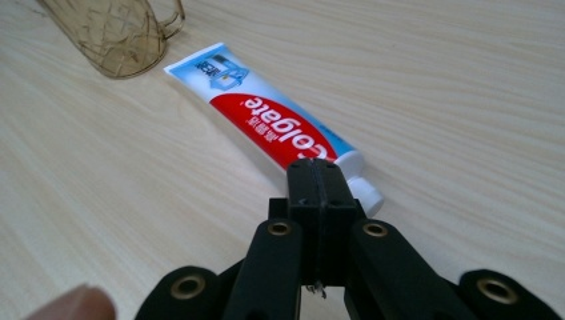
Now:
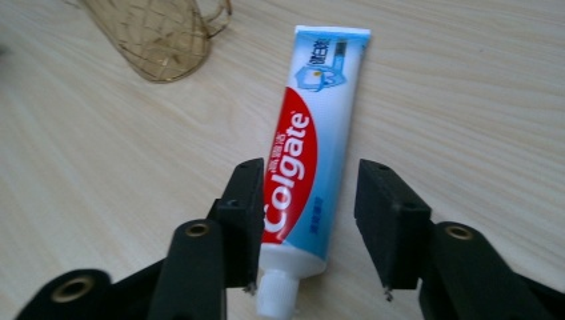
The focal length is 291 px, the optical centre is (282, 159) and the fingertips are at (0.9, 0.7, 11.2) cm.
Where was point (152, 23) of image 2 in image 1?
[110, 26]
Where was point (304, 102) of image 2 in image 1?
[241, 93]
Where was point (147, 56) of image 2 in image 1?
[105, 54]
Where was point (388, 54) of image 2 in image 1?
[318, 49]
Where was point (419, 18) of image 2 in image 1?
[346, 20]
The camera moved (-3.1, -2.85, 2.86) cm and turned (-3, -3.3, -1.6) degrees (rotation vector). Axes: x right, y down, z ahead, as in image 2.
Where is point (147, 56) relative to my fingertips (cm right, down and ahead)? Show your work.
Same point in image 1: (105, 54)
Lens distortion: small
Without the rotation = (105, 54) rotated by (3, 3.3, 1.6) degrees = (127, 36)
Disparity in x = 127 − 147 = -20 px
Pixels from centre = 127 − 282 = -155 px
Depth = (focal length × move right − pixels from centre × move ahead) ÷ disparity = (291 × (-3.1) − (-155) × 2.86) ÷ (-20) = (-902.1 − (-443.3)) ÷ (-20) = -458.8 ÷ (-20) = 22.9 cm
Right of the camera = (x − centre x) × depth ÷ focal length = (147 − 282) × 22.9 ÷ 291 = -10.6 cm
Down from the camera = (y − centre y) × depth ÷ focal length = (56 − 159) × 22.9 ÷ 291 = -8.1 cm
Offset = (right, down, depth) − fingertips = (-10.6, -8.1, 22.9) − (0.9, 0.7, 11.2) = (-11.5, -8.8, 11.7) cm
Would closing now pinch that exact spot? no
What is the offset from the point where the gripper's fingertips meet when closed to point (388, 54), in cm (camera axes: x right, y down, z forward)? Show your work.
Same point in image 1: (318, 49)
Lens distortion: small
Without the rotation = (318, 49) rotated by (3, 3.3, 1.6) degrees = (340, 31)
Disparity in x = 340 − 388 = -48 px
Pixels from centre = 340 − 282 = 58 px
Depth = (focal length × move right − pixels from centre × move ahead) ÷ disparity = (291 × (-3.1) − 58 × 2.86) ÷ (-48) = (-902.1 − 165.88) ÷ (-48) = -1067.98 ÷ (-48) = 22.2 cm
Right of the camera ≈ 8.2 cm
Down from the camera ≈ -8.2 cm
Offset = (right, down, depth) − fingertips = (8.2, -8.2, 22.2) − (0.9, 0.7, 11.2) = (7.3, -8.9, 11.0) cm
Would closing now pinch that exact spot? no
